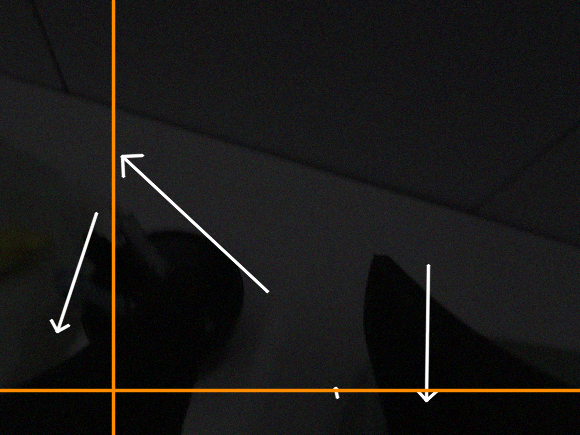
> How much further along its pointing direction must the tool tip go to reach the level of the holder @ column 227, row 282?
Around 0.109 meters to go.
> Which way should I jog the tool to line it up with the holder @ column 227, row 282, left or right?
Left, no doubt.
